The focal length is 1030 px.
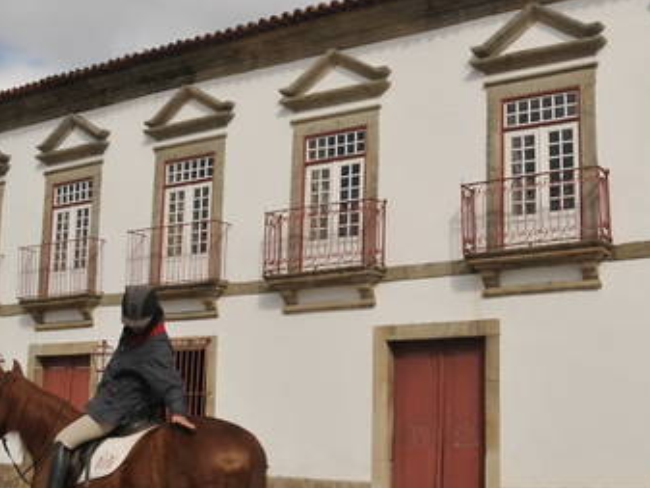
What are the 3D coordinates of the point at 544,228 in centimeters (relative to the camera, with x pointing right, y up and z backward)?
(222, 15, -1027)

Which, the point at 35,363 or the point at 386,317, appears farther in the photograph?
the point at 35,363

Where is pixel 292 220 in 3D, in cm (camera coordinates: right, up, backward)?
(-37, 27, -1226)

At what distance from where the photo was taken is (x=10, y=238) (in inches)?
623

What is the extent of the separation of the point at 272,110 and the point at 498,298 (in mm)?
4026

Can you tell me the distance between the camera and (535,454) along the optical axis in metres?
10.0

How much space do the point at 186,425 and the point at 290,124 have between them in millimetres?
8084

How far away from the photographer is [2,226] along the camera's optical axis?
630 inches

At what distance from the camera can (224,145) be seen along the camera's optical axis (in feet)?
43.4

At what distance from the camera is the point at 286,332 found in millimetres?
12109

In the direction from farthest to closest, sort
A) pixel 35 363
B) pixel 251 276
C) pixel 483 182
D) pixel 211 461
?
pixel 35 363 → pixel 251 276 → pixel 483 182 → pixel 211 461

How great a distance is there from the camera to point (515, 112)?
10.8 meters

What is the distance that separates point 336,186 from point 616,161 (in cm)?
348

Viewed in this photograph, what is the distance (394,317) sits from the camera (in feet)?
36.9

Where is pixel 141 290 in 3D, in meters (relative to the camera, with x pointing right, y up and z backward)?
(-0.88, -0.22, -5.17)

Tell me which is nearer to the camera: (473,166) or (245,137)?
(473,166)

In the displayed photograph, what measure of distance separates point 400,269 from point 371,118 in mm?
1835

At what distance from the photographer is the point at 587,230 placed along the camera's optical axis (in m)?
9.88

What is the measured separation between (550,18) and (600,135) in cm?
142

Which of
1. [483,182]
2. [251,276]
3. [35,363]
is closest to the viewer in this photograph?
[483,182]

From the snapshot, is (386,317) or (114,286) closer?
(386,317)

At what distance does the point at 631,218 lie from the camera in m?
9.77

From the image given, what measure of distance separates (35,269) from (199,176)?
10.8 ft
